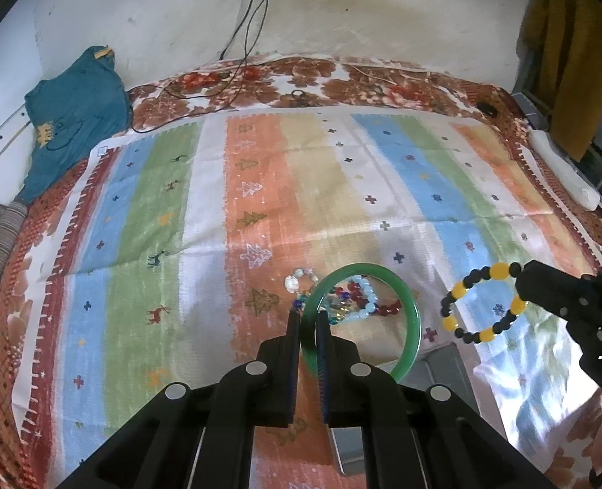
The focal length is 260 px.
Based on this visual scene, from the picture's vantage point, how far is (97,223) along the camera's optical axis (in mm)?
369

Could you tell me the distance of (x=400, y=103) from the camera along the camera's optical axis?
68.8 centimetres

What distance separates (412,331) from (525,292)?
0.08m

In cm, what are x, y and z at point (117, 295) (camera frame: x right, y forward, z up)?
(-25.6, 29.0, -6.7)

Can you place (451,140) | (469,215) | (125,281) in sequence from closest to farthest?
(125,281) → (469,215) → (451,140)

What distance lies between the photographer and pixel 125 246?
33.9 centimetres

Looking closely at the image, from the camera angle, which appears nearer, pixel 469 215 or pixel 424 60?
pixel 469 215

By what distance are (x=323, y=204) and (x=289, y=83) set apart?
0.52 metres

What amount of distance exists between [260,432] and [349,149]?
1.643 ft

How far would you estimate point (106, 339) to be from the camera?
0.821 ft

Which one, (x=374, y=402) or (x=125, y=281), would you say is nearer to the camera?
(x=374, y=402)

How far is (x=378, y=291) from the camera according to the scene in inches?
12.39

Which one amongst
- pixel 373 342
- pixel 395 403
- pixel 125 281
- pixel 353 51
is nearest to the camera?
pixel 395 403

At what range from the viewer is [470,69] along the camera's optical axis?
76.1 cm

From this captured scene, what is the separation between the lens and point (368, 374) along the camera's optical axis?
0.236 ft

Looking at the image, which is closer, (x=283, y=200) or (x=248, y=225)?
(x=248, y=225)

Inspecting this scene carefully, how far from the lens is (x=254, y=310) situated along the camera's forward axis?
0.962 feet

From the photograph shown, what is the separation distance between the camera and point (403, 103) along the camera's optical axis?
0.69 m

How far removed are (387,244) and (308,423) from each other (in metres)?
0.26

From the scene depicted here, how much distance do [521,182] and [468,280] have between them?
2.149 feet

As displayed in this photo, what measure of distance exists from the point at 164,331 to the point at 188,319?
35 mm

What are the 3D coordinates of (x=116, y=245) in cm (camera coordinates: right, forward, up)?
(-29.7, 34.0, 0.2)

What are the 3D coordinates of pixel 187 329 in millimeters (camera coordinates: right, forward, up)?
(-134, 271, -98)
